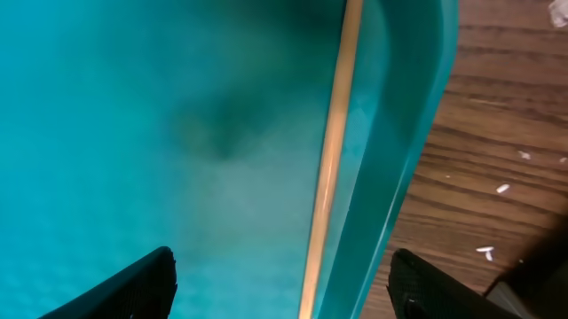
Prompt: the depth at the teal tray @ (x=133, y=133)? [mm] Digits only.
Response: 116

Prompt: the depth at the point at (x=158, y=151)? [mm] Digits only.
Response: 119

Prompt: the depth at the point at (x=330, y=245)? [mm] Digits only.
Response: 133

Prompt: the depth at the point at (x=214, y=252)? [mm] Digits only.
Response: 144

